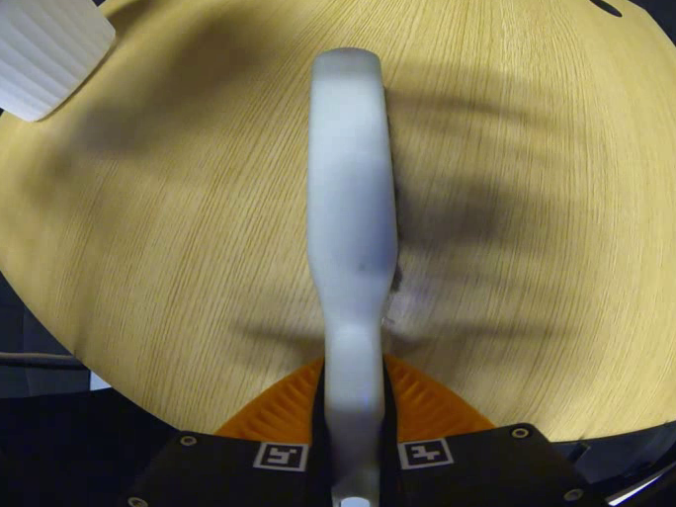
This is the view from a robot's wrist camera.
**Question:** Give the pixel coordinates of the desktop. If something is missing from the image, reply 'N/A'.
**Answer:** 547,156

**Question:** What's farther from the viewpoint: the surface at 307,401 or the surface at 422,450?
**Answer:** surface at 307,401

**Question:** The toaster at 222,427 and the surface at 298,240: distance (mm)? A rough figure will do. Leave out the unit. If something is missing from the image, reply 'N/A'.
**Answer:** N/A

